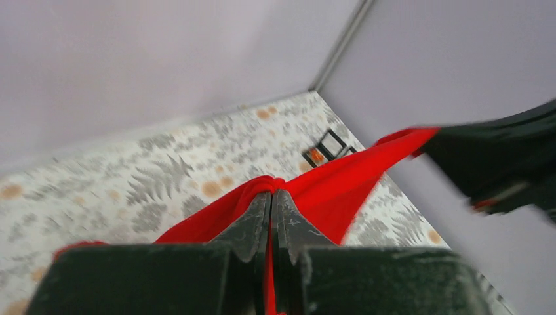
Input: Camera-to-spot at pixel (40, 99) range?
Output: Somewhere near 17.9 in.
Input: Estimate how far from the lens the spot at pixel (128, 110) is.
Output: I'd say 22.9 in.
Input: Need the closer of the spot at pixel (161, 71) and the spot at pixel (419, 63) to the camera.
Output: Looks like the spot at pixel (161, 71).
Input: Distance between the spot at pixel (128, 110) and the spot at pixel (40, 99) please
Output: Somewhere around 5.8 in.
Input: closest to cam between the spot at pixel (41, 257) and the spot at pixel (515, 228)?
Output: The spot at pixel (41, 257) is in front.
Input: So how far away from us is the spot at pixel (69, 167) in this picture?
Output: Its depth is about 21.9 in.
